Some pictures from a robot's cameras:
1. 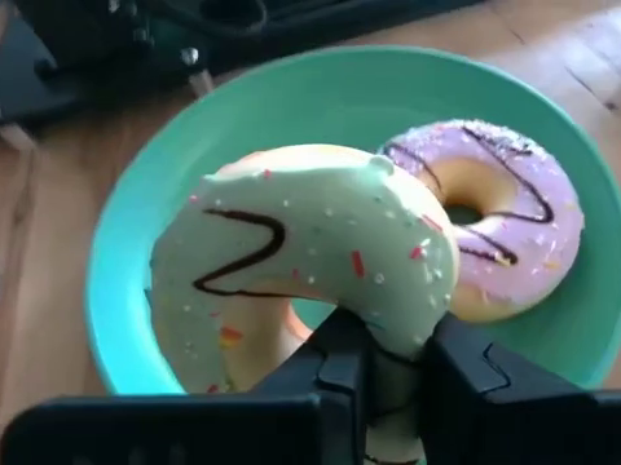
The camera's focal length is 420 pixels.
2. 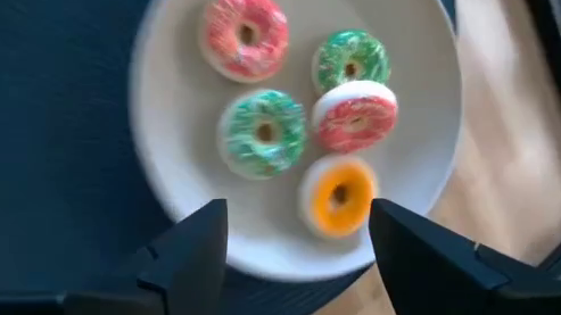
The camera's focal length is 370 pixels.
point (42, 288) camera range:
183 mm
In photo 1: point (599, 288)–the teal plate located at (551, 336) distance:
22 mm
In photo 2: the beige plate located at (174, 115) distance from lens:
195 mm
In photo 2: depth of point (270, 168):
203 mm
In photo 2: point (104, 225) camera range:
192 mm
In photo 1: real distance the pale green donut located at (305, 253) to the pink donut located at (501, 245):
80 mm
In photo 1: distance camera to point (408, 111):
195 mm
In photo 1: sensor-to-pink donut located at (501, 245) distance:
130 mm
